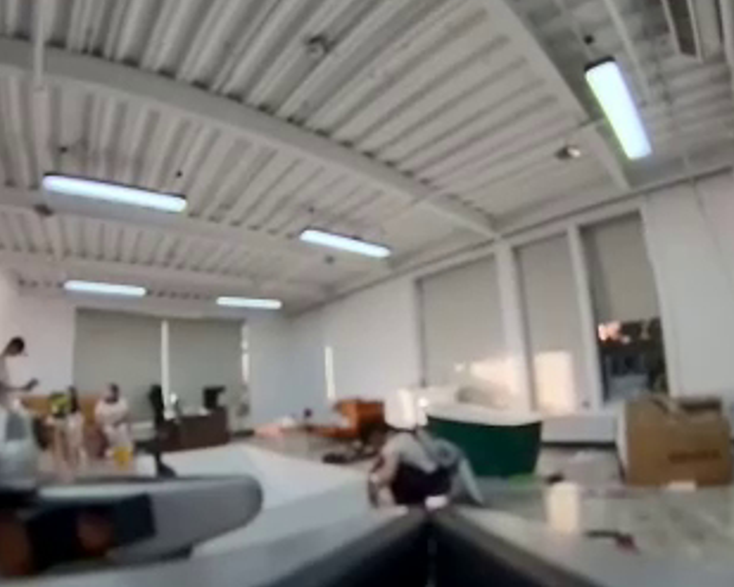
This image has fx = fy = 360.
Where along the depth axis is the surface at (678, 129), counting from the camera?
7.5 feet
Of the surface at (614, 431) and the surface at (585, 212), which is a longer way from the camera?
the surface at (585, 212)
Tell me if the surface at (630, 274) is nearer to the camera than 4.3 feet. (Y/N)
N
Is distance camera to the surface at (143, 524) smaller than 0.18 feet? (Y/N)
N
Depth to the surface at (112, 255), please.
15.9 feet
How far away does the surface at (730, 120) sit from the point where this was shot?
6.5 feet
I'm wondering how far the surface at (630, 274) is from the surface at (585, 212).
2.9 feet
